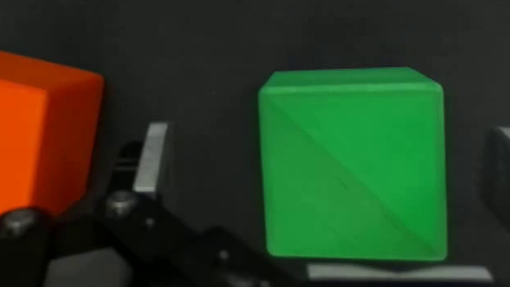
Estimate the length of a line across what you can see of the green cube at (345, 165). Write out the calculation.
True size ≈ 5.0 cm
Opposite edges: (262, 168), (444, 163)
Size in pixels = sqrt((444 - 262)^2 + (168 - 163)^2) = 182 px
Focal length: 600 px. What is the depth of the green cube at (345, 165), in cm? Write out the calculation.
Distance from the camera = focal length * true size / size in pixels = 600 * 5.0 / 182 = 16.5 cm
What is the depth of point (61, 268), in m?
0.104
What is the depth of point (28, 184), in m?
0.190
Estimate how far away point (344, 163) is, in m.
0.168
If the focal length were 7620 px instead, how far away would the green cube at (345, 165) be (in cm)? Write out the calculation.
Distance from the camera = focal length * true size / size in pixels = 7620 * 5.0 / 182 = 209.3 cm
